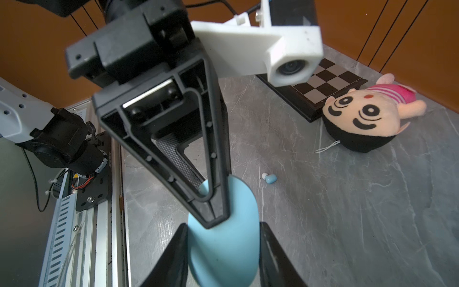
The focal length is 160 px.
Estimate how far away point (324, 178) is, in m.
0.30
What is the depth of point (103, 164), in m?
0.38
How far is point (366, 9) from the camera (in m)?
0.43
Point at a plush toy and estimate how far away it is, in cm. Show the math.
Position in the image: (362, 117)
Opposite edges: (364, 89), (386, 143)
Span in the image = √((386 − 364)² + (143 − 89)²) = 58 px
Actual span ≈ 9.6 cm
Depth = focal length × actual span ÷ span in the image = 160 × 9.6 ÷ 58 = 26.5 cm
